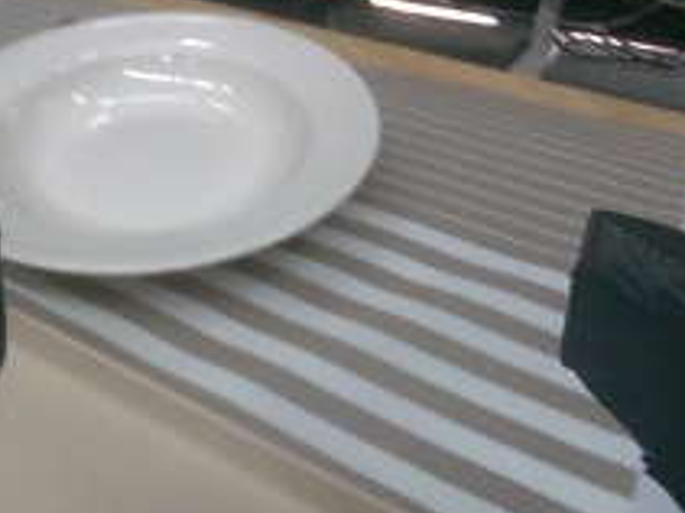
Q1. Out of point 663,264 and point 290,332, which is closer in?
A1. point 663,264

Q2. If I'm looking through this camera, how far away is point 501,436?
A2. 0.253 m

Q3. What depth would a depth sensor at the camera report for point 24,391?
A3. 0.238 m

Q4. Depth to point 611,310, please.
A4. 0.090 m

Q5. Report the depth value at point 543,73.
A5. 1.725 m

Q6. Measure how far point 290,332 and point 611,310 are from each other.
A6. 0.194 m

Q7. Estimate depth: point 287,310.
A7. 0.283 m

